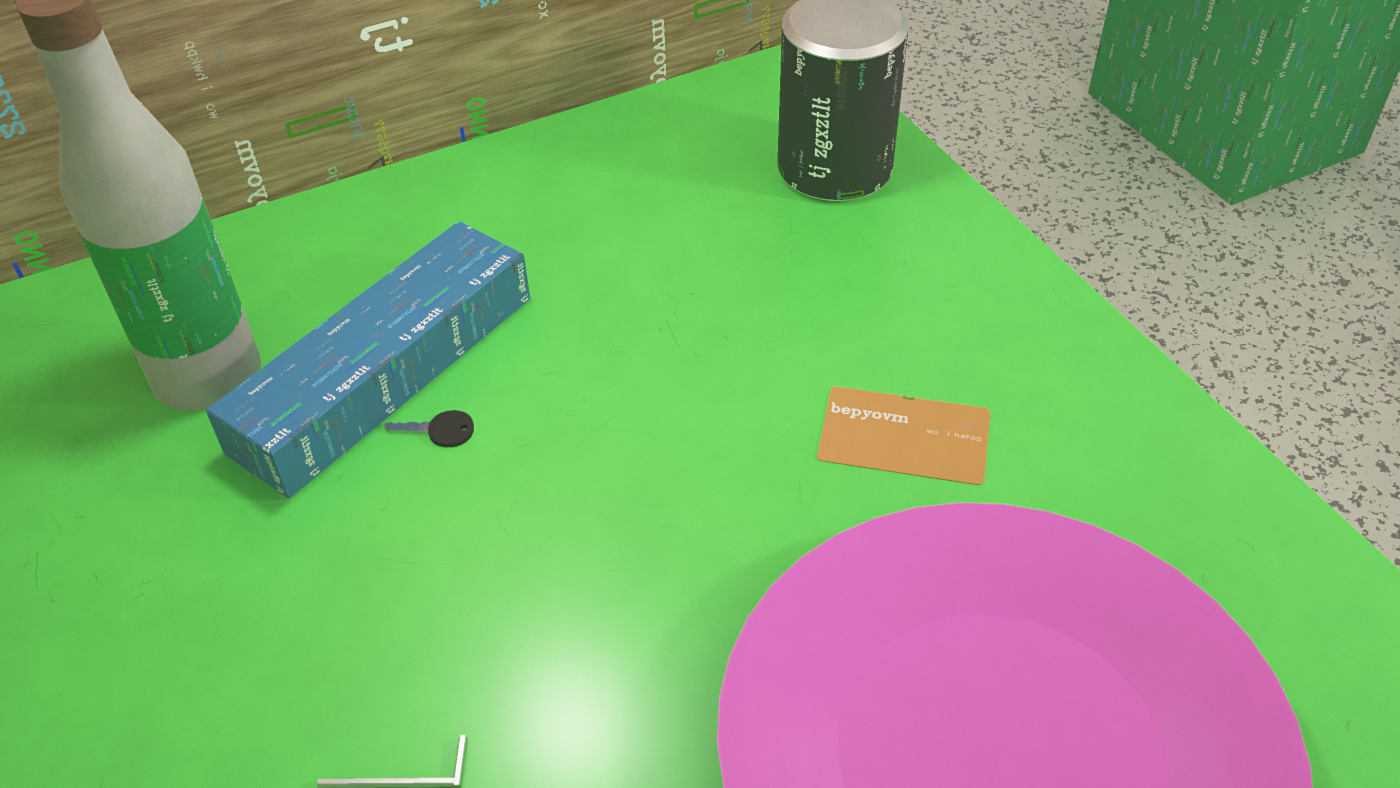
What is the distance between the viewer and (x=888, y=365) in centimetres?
73.7

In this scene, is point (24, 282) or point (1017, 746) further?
point (24, 282)

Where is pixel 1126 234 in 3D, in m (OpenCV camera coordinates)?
(0.639, -0.239, 1.993)

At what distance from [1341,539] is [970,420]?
0.617 feet

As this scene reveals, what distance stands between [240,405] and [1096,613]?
431mm

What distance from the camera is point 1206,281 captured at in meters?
1.919

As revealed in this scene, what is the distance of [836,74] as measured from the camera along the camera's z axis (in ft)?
2.504

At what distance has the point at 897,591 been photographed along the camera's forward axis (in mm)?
622

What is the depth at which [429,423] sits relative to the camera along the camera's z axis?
0.708 meters

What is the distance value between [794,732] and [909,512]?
12.6cm

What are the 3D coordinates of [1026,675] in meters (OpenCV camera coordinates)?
(0.147, 0.126, 0.597)

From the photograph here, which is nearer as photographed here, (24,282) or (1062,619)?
(1062,619)

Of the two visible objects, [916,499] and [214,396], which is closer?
[916,499]

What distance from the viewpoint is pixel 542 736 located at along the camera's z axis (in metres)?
0.584

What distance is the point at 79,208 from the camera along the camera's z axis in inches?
24.55

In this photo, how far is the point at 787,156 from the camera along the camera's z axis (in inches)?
32.56

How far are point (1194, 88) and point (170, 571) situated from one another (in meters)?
1.782
